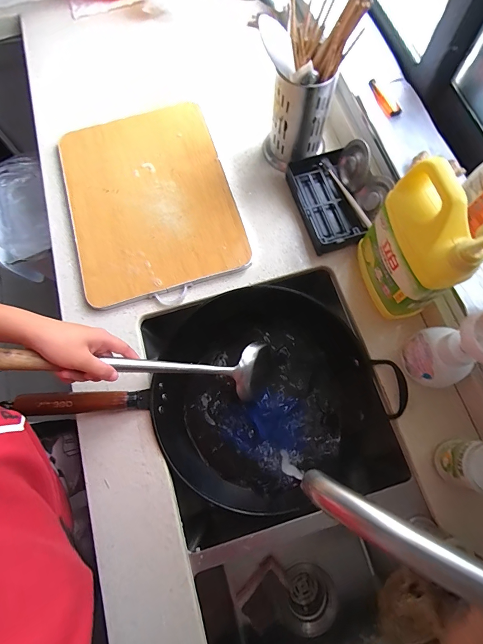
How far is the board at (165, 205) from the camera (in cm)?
62.9
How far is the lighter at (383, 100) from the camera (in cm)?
59.0
